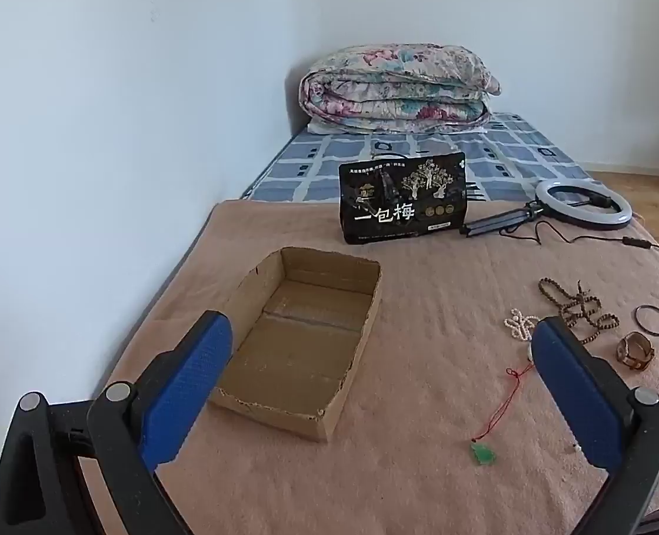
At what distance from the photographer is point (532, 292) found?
500 mm

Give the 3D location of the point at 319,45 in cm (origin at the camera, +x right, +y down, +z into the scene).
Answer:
(-7.8, -106.9, 153.2)

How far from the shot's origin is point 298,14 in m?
1.21

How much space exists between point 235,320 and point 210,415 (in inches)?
5.28

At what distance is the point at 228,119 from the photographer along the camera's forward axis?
80.3 centimetres

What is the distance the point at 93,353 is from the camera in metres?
0.43

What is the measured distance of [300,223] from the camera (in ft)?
2.40

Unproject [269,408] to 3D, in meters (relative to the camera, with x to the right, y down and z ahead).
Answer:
(-0.061, 0.140, 0.337)

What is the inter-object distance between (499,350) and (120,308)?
54.1cm

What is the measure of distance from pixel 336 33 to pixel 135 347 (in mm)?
1630

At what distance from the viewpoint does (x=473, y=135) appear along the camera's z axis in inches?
48.09

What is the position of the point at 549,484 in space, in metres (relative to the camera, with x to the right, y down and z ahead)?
(0.205, 0.230, 0.267)

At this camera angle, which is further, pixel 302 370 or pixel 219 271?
pixel 219 271

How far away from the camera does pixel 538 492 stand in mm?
264

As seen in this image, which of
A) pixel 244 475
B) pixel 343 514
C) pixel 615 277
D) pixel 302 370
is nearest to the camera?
pixel 343 514

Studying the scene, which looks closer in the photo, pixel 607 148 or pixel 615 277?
pixel 615 277

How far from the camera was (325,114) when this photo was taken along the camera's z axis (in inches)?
48.73

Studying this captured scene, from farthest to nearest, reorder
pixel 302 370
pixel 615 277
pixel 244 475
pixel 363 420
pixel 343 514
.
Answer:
pixel 615 277 → pixel 302 370 → pixel 363 420 → pixel 244 475 → pixel 343 514

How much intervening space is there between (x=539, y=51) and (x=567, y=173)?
3.127 feet

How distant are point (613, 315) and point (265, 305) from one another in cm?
52.4

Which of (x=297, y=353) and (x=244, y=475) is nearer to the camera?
(x=244, y=475)

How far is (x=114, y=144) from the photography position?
1.465 feet

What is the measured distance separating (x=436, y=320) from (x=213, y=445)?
0.33 m
